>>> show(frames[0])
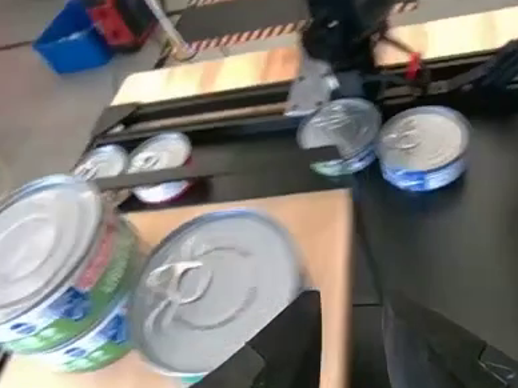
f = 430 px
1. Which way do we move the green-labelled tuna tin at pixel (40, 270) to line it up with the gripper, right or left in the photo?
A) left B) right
B
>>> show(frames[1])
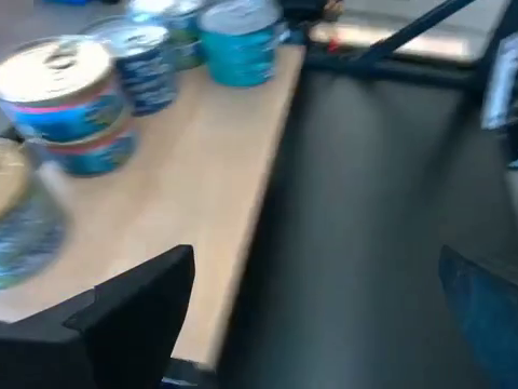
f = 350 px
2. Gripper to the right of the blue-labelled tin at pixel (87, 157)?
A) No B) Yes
B
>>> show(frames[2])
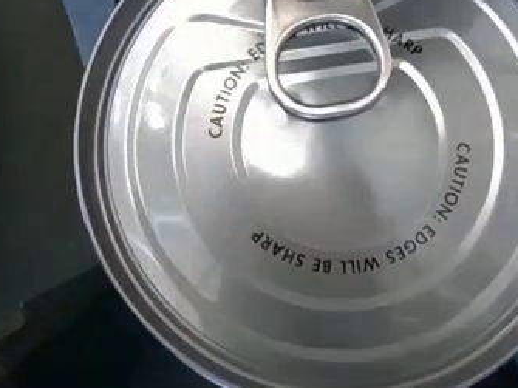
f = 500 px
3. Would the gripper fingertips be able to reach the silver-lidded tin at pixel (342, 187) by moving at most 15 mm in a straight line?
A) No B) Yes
A
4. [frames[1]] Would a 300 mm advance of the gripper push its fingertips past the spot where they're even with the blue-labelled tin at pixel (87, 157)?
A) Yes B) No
A
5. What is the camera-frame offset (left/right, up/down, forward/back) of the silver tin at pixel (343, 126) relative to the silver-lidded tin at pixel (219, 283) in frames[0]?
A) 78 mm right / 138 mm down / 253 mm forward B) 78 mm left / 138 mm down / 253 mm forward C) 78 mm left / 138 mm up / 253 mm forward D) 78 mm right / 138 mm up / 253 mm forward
D
